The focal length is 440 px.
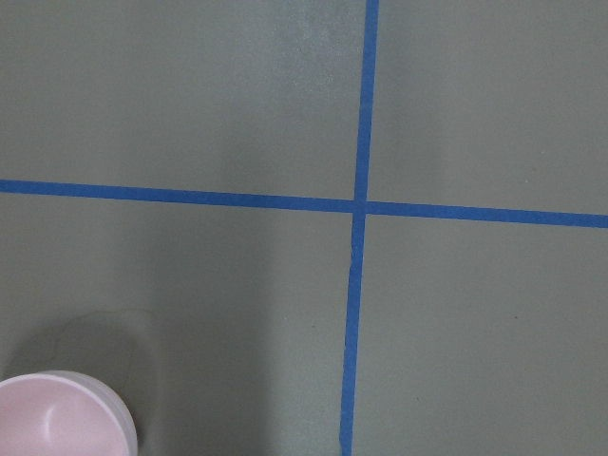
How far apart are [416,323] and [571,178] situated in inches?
6.49

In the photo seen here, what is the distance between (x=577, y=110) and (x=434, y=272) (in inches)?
6.60

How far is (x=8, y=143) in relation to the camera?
341mm

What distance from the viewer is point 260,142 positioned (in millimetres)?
340

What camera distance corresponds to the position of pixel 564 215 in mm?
339

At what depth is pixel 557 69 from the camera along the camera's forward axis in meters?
0.34

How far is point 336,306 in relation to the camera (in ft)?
1.11

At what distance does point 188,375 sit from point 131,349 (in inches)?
1.93

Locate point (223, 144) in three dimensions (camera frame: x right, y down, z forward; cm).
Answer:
(-6.3, -6.3, 34.0)

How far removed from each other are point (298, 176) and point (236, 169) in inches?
1.93

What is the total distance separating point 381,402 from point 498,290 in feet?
0.41

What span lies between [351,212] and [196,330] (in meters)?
0.15

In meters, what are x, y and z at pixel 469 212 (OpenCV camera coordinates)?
(0.128, -0.011, 0.339)

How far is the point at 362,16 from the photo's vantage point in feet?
1.12

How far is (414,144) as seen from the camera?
0.34 m

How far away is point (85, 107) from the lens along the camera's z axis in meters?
0.34

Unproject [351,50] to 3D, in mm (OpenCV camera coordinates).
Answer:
(37, -136, 340)

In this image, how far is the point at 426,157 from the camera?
1.115 feet
